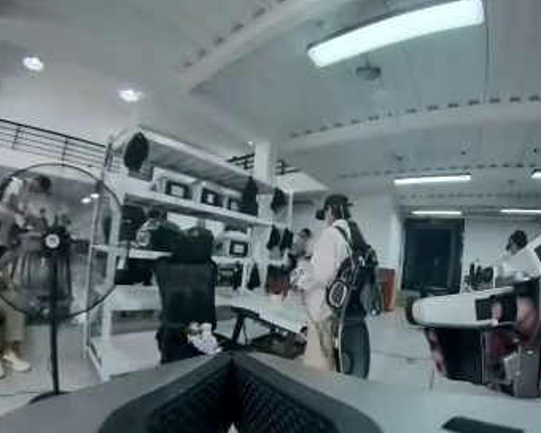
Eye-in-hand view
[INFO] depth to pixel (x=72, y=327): 1.49 m
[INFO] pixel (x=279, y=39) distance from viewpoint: 1.86 m
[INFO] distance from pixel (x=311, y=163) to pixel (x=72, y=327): 4.15 m
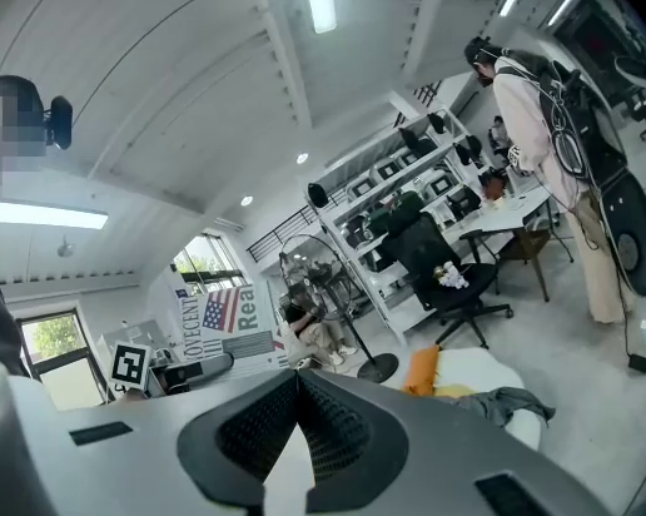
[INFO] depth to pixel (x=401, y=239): 1.65 m
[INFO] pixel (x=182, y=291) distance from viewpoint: 3.59 m
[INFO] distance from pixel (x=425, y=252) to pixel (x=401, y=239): 0.23 m
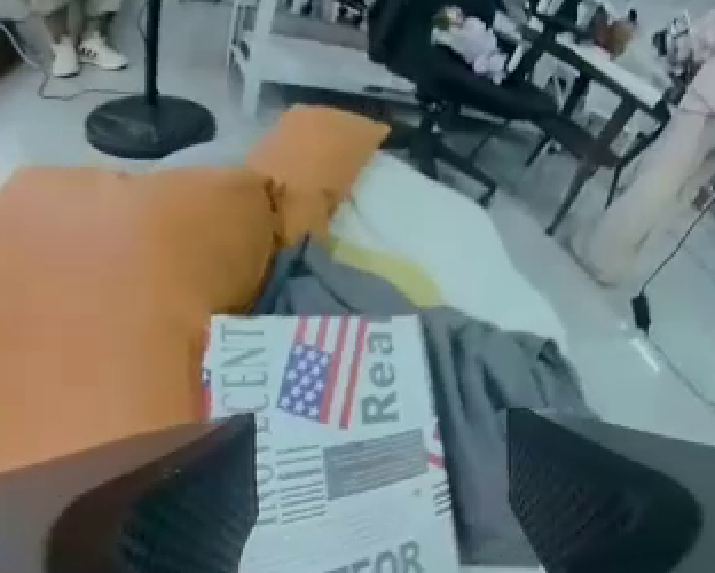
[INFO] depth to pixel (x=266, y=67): 1.13 m
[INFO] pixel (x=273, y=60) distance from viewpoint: 1.20 m
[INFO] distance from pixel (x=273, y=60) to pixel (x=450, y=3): 0.72 m
